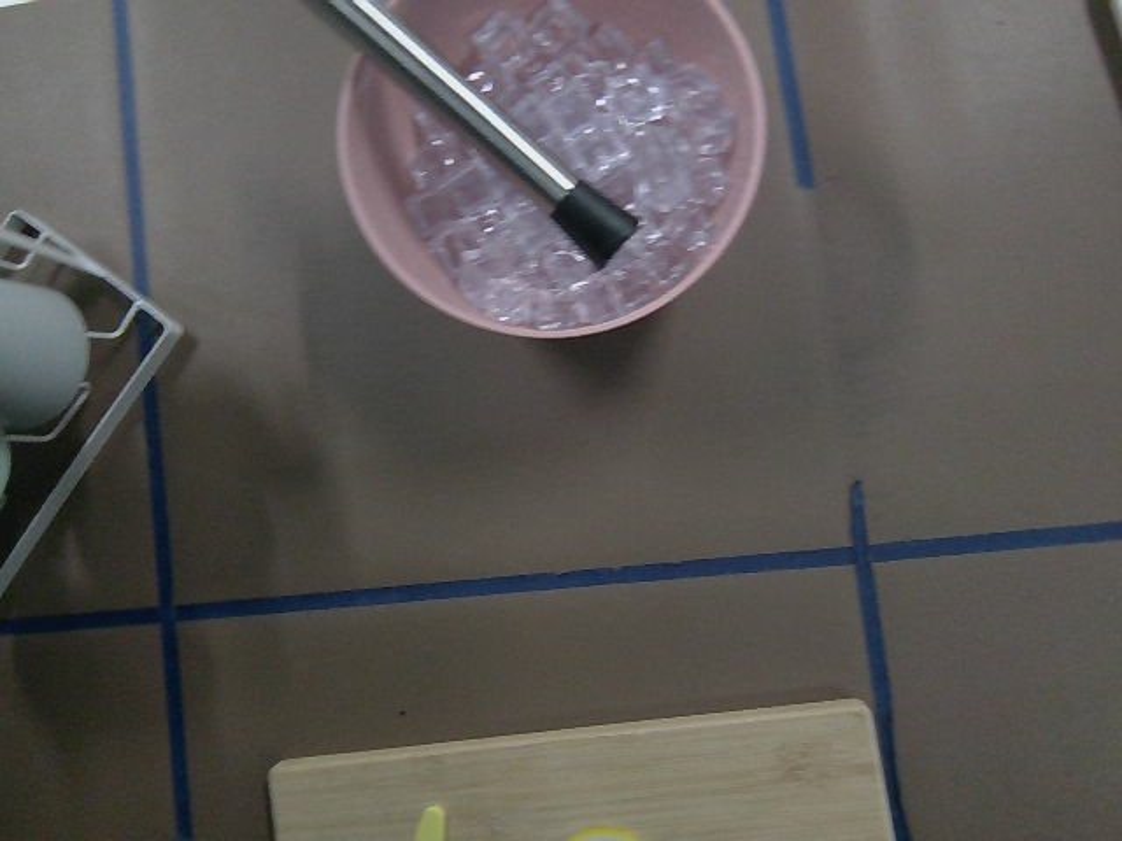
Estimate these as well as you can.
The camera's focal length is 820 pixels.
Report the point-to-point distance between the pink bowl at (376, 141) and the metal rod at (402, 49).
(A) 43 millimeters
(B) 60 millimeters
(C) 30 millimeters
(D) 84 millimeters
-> D
